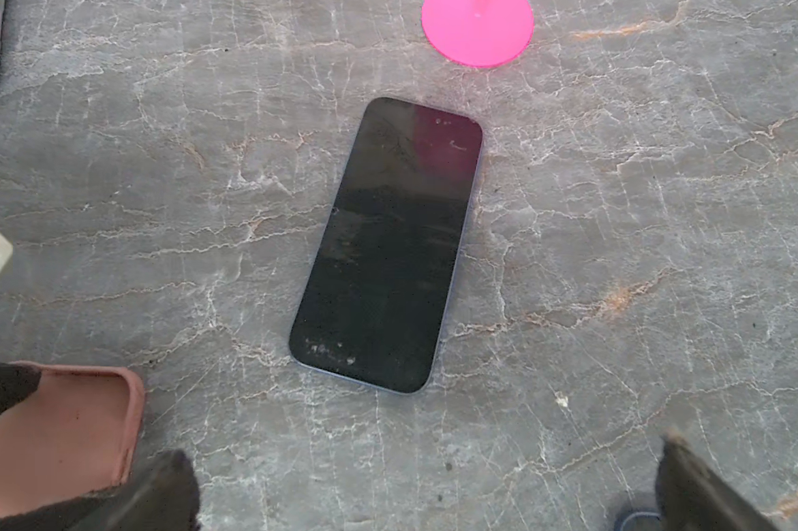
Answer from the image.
**Question:** Confirm or deny: the phone @ (371, 310) is wider than 9 centimetres.
**Answer:** No.

**Question:** The phone @ (371, 310) length, in cm? A rough figure will do. Reply in plain English.
**Answer:** Estimated 14 centimetres.

